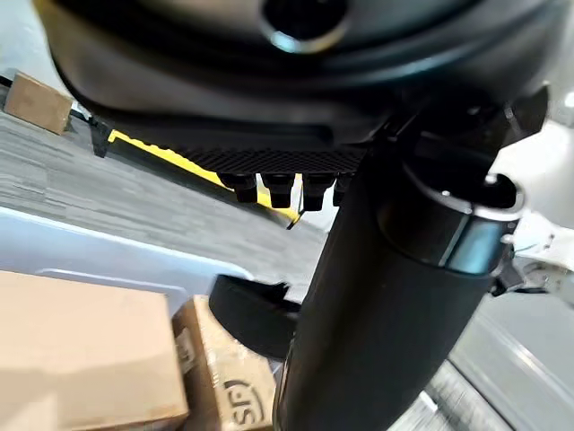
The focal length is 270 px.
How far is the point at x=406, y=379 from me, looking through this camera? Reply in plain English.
The point at x=406, y=379 sits about 71 mm away.
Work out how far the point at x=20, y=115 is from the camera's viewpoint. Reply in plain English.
About 1233 mm.
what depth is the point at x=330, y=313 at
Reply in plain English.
Somewhere near 71 mm.
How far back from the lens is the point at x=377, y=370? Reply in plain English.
Roughly 70 mm from the viewpoint.
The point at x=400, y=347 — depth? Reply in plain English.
It's 66 mm away.
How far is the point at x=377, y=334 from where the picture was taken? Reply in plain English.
I'd estimate 66 mm.
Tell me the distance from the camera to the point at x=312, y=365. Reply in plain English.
It's roughly 79 mm from the lens.
